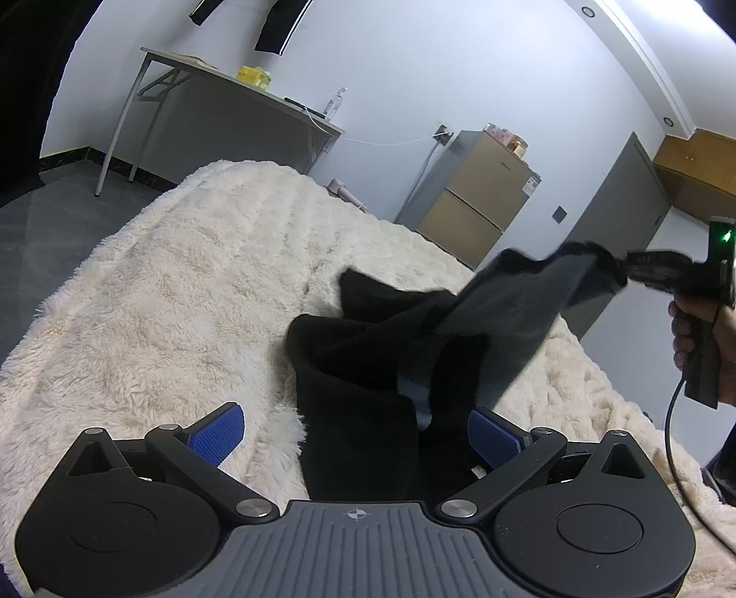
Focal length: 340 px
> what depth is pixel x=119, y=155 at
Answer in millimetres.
approx. 1411 millimetres
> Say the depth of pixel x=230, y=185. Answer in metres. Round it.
approx. 0.56 metres
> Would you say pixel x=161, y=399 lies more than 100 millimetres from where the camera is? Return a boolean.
true
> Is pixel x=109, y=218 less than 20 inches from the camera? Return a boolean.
false
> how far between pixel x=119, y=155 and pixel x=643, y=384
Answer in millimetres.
approx. 3440 millimetres
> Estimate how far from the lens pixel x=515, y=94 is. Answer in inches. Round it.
approx. 56 inches
